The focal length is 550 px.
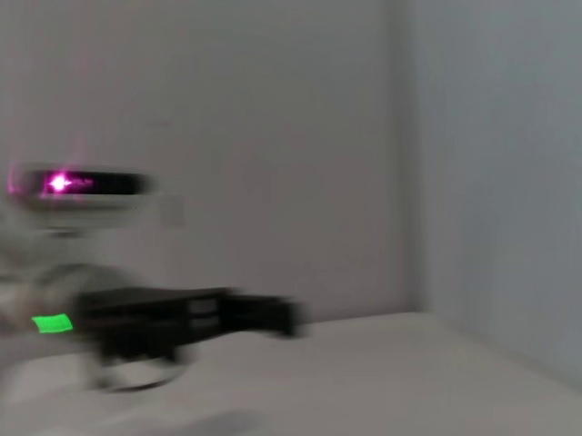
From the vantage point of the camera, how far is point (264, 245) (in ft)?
2.610

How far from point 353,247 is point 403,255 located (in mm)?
85

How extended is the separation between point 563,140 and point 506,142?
0.265ft

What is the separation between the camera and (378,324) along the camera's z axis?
0.894m

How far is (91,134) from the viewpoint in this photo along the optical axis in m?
0.702

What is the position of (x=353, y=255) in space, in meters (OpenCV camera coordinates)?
(0.086, 0.056, 0.844)

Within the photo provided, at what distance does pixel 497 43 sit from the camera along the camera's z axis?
608 mm

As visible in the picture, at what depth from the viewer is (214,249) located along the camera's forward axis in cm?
77.2

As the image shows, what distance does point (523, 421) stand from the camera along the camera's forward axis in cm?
59.0

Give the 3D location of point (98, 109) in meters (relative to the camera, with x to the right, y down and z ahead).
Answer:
(-0.251, -0.139, 0.700)

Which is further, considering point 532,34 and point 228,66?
point 228,66

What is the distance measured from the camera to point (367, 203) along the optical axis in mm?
841

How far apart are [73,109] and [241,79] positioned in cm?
21.9

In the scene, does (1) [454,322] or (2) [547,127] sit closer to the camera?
(2) [547,127]

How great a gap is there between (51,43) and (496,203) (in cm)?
56.9

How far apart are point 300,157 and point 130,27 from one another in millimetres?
280

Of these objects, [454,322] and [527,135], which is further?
[454,322]

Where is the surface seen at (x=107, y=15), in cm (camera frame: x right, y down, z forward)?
(-23.5, -25.3, 68.9)

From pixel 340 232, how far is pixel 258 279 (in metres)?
0.143

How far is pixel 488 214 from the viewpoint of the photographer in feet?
2.214

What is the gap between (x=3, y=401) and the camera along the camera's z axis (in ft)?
2.220
